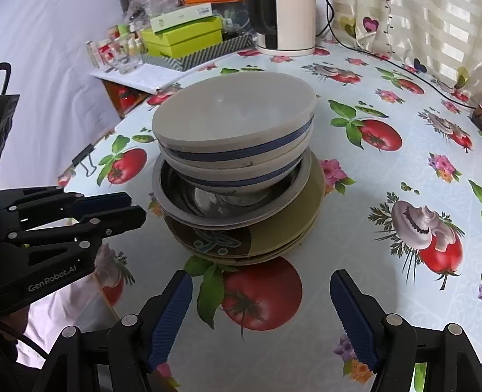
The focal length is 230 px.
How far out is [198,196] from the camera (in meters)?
0.203

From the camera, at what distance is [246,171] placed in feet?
0.407

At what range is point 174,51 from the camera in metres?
0.459

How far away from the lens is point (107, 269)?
0.202 metres

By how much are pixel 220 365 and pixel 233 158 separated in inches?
5.86

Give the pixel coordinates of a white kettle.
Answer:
(287, 7)

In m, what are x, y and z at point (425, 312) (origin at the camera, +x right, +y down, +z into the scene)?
(0.158, 0.098, 0.130)

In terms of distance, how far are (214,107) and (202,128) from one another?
0.021 metres

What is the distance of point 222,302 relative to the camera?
17.0cm

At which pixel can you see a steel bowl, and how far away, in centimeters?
(170, 202), 16.2 centimeters

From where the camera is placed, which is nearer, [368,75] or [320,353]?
[320,353]

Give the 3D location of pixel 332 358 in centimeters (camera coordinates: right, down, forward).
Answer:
(6.6, 12.0, 13.0)

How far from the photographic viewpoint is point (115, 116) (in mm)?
1004

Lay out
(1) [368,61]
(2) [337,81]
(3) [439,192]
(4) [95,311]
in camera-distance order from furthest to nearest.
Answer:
(1) [368,61]
(2) [337,81]
(3) [439,192]
(4) [95,311]

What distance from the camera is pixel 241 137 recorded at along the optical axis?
0.349ft

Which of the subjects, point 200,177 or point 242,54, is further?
point 242,54

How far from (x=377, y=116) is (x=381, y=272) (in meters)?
0.241

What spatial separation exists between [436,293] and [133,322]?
229 mm

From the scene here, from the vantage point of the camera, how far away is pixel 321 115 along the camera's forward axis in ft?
0.971
